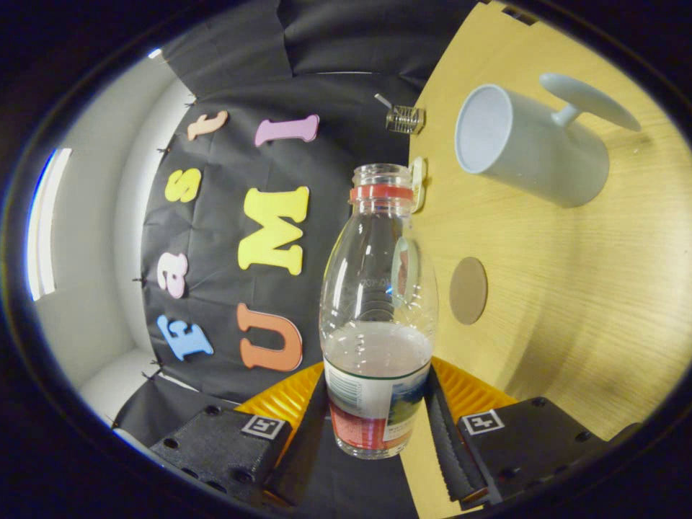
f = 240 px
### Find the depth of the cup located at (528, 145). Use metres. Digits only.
0.089

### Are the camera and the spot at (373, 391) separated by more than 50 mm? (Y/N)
Y.

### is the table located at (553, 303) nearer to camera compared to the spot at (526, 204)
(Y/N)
Y.

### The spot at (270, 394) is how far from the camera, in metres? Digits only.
0.095

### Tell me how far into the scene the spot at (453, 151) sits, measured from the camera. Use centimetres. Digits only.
42.9

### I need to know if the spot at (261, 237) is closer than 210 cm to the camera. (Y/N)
Y.

